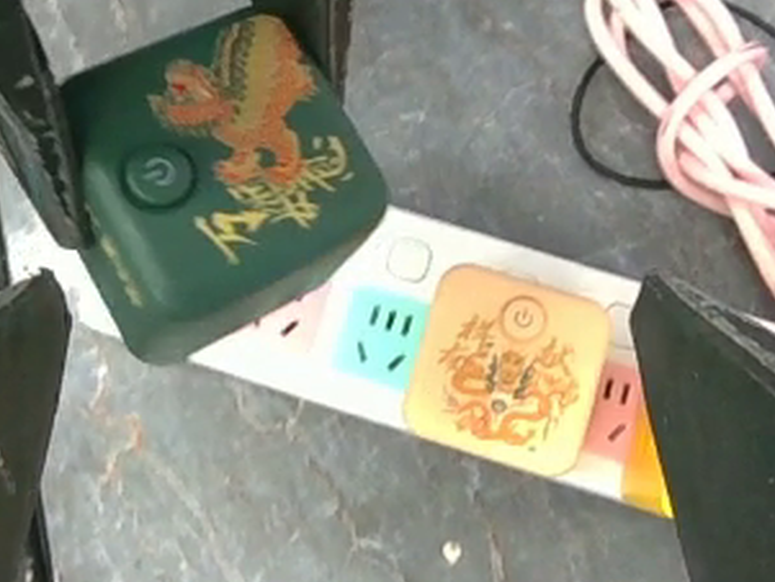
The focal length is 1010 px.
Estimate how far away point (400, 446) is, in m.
0.393
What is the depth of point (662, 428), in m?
0.139
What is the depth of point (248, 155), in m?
0.204
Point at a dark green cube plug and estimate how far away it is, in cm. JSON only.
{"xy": [233, 186], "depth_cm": 20.1}
